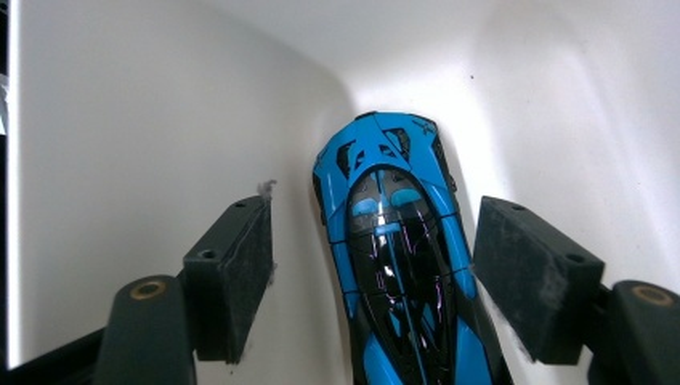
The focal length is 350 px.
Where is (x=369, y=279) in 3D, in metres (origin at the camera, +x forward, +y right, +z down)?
(0.160, 0.014, 0.040)

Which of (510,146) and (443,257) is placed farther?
(510,146)

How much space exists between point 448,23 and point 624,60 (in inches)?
3.54

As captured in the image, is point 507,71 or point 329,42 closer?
point 507,71

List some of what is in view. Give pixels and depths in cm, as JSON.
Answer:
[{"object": "blue toy car", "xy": [396, 265], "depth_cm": 15.6}]

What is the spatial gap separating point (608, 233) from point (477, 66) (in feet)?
0.351

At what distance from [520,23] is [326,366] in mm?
217

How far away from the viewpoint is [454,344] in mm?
145

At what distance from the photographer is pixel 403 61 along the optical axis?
204 millimetres

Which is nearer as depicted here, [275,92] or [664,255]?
[664,255]

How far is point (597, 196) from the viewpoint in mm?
169

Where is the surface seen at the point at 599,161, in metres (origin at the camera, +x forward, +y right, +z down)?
(0.171, 0.128, -0.015)

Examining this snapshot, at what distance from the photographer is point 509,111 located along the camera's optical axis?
0.185 m

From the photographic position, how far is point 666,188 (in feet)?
0.525

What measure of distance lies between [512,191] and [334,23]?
0.475ft

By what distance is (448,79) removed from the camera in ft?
0.642

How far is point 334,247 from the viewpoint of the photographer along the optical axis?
0.572 feet

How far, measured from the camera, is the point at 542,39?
18.5 centimetres
